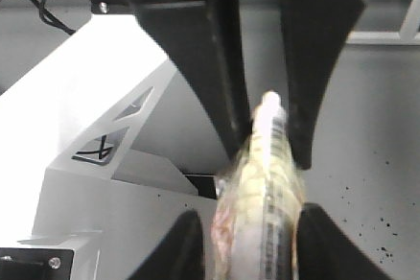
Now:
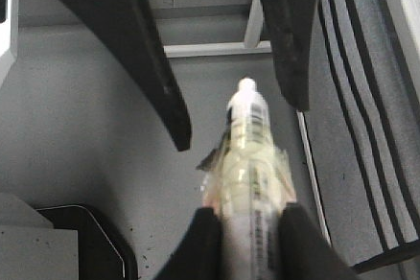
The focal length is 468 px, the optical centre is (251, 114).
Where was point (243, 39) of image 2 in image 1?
[399, 29]
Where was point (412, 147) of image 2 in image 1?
out of view
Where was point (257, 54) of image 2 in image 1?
[412, 45]
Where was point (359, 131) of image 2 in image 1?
out of view
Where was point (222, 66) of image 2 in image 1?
[373, 55]
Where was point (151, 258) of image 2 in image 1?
hidden
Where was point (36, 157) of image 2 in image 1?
[189, 127]
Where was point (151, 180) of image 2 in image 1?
hidden
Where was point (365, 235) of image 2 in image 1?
out of view
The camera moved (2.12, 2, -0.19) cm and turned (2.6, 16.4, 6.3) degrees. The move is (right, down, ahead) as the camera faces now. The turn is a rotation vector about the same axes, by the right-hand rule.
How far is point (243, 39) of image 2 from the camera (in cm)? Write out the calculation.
Match in image 1: (399, 29)
Lens distortion: small
Corrected for the turn = (399, 29) rotated by (-2.6, -16.4, -6.3) degrees = (252, 46)
Parallax in x = 252 − 243 = 9 px, too small to triangulate
Estimated depth ≈ 127.7 cm
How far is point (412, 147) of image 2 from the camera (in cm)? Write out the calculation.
Match in image 1: out of view, so can't triangulate
Estimated depth ≈ 44.4 cm
